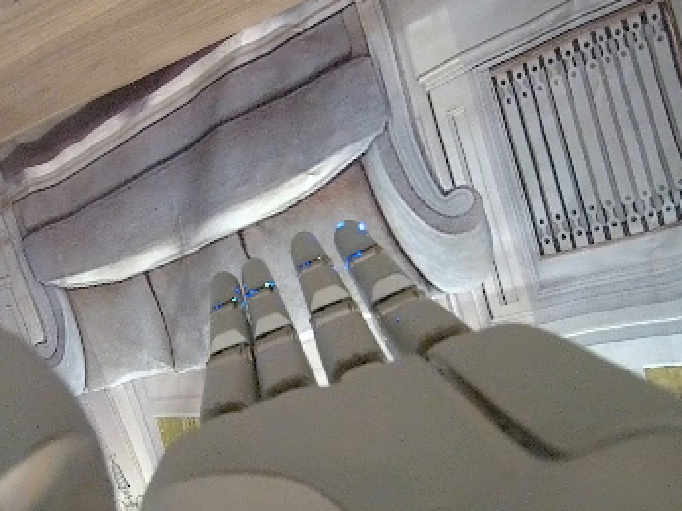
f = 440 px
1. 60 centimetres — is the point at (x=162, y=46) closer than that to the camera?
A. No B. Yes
B.
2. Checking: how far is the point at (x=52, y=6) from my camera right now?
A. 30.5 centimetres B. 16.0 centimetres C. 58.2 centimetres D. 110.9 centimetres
A.
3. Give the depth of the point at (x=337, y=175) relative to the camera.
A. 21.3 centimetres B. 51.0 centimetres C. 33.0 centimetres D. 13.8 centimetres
B.
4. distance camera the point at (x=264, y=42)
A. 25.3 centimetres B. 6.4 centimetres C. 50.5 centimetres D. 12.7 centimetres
C.
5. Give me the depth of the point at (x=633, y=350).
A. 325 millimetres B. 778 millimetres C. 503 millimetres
C.
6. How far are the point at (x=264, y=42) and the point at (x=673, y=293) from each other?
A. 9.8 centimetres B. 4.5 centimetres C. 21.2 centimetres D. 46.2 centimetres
D.
